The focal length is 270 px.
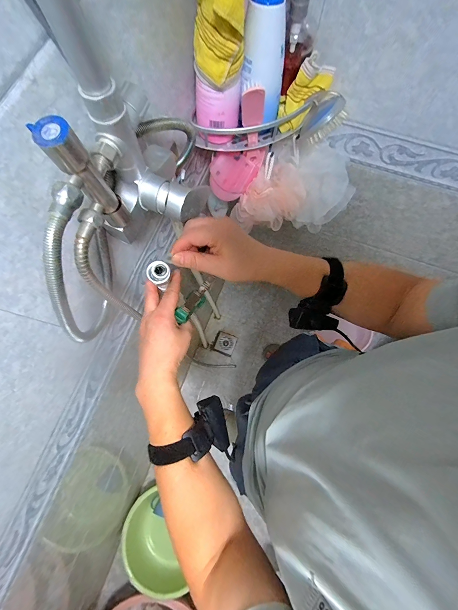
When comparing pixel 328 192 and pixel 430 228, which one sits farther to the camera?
pixel 430 228

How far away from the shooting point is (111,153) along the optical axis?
0.251 meters

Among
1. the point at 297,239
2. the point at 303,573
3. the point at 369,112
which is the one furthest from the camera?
the point at 297,239

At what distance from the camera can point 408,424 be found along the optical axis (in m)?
0.209

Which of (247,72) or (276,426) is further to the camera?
(247,72)

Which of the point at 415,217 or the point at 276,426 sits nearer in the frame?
the point at 276,426

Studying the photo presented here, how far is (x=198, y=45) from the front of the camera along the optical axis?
359 millimetres

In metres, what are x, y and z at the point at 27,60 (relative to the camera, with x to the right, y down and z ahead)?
(-0.153, -0.186, 0.203)

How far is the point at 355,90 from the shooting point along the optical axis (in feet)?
1.532

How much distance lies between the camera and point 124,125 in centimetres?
25.5

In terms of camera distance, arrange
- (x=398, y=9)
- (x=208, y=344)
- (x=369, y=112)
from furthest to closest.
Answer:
1. (x=208, y=344)
2. (x=369, y=112)
3. (x=398, y=9)

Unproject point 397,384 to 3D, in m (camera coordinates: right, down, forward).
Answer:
(0.154, 0.073, 0.244)

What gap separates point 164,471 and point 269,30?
0.574 m

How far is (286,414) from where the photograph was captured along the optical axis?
35.3cm

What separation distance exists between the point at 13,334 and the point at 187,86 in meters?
0.432

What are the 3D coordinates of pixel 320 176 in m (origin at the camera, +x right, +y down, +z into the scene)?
(0.178, -0.249, 0.518)

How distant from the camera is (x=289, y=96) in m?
0.449

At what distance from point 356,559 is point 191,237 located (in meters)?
0.317

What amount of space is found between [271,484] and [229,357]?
40.74 inches

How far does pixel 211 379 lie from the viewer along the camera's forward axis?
133.3 cm

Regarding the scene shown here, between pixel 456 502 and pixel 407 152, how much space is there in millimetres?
616

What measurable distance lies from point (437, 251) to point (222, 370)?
3.209ft

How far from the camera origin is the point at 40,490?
1.392 ft
